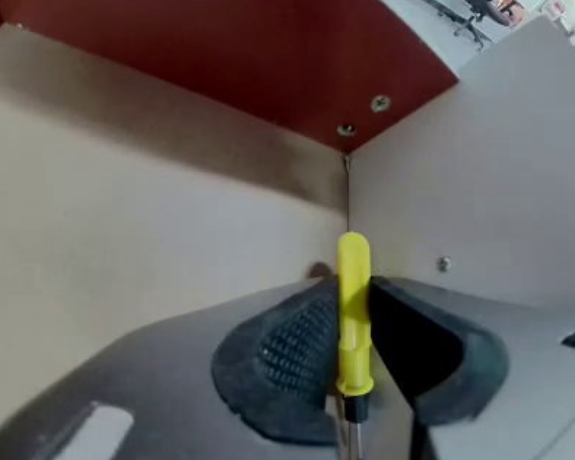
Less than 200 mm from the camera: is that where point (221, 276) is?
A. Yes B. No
A
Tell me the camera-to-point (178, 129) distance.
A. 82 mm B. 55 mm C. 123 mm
C
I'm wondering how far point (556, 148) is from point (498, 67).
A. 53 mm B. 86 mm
A
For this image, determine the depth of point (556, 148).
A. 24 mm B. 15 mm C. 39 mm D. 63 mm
C
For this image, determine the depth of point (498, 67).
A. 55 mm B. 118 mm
A
